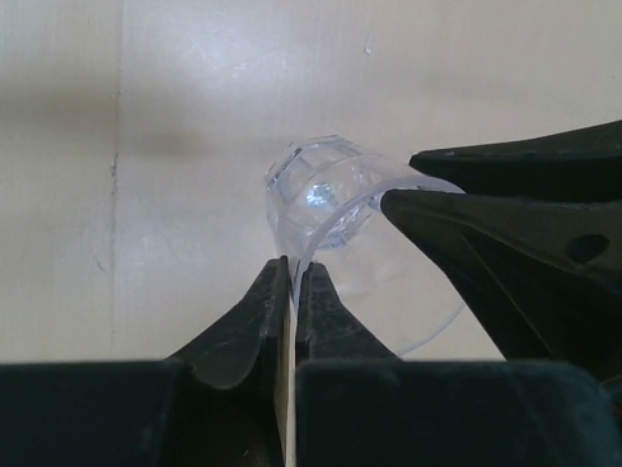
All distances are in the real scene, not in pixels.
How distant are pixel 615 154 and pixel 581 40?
0.351 metres

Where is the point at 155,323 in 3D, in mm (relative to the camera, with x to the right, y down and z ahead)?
(-82, 48, 266)

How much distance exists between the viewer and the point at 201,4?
23.4 centimetres

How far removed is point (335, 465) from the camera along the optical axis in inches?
1.18

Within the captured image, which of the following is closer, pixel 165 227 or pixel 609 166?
pixel 609 166

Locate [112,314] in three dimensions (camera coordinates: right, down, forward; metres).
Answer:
(-0.099, 0.041, 0.252)

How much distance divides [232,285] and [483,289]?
0.166m

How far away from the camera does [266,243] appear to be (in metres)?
0.288

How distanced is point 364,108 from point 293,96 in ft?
0.165

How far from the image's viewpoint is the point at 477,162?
0.474ft

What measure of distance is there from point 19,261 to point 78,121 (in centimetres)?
6.8

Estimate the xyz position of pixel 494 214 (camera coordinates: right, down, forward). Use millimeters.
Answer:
(45, -5, 121)

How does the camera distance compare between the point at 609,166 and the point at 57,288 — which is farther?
the point at 57,288

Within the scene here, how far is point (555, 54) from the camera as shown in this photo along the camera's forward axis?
382mm

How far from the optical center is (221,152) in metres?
0.259

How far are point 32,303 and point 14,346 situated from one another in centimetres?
2.2

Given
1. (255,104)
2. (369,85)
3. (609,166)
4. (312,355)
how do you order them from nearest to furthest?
(312,355) < (609,166) < (255,104) < (369,85)

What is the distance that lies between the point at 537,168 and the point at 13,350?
0.233 metres

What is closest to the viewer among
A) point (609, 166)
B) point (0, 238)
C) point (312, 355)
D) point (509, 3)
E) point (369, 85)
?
point (312, 355)

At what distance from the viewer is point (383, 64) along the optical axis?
0.298m

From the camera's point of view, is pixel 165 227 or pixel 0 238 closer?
pixel 0 238

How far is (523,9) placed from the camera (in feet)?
1.147

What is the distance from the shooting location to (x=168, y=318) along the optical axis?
26.8 cm
